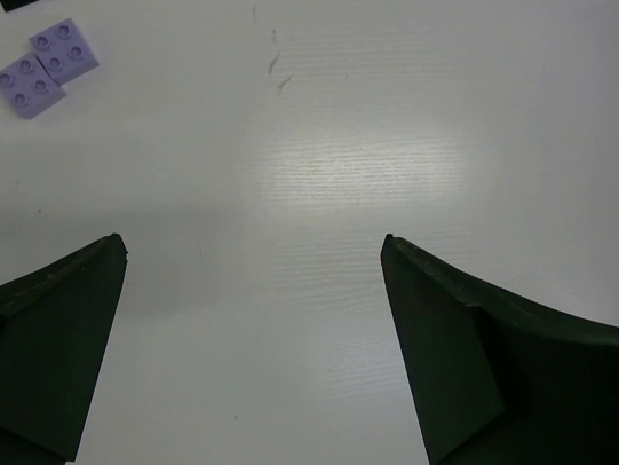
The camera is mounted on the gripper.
Suppose the lens faces north horizontally: is the purple brick at pixel (65, 55) more to the east or west of the image centre?
West
Nudging the purple brick at pixel (65, 55) so it sits nearer the image's vertical centre line means moving it which way, right or left?
Right
